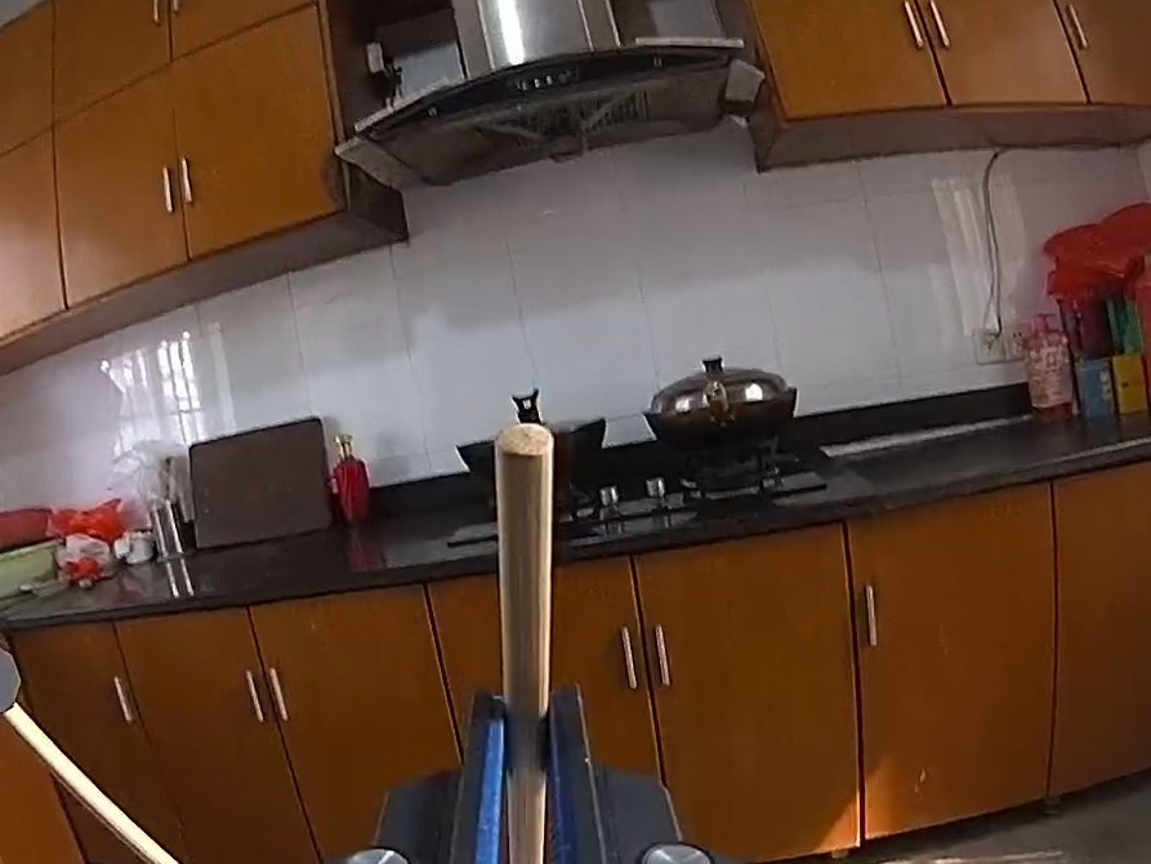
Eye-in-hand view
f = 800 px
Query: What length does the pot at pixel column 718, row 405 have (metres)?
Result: Approximately 0.29 m.
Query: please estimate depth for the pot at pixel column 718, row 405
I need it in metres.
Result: Estimated at 1.48 m.
